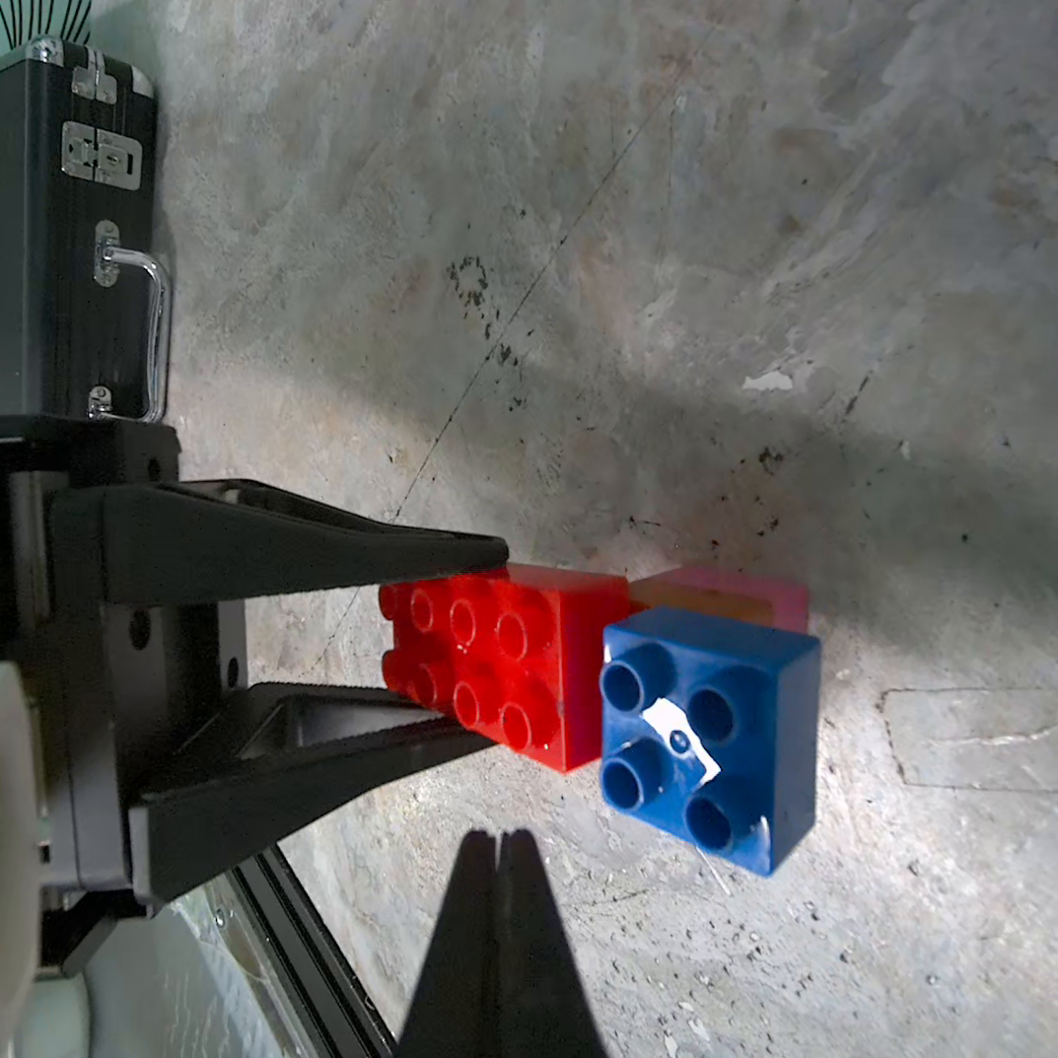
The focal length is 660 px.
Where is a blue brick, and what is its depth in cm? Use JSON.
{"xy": [712, 684], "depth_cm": 10.2}
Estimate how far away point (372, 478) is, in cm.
26.7
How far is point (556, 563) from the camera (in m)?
0.202
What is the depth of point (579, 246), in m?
0.192
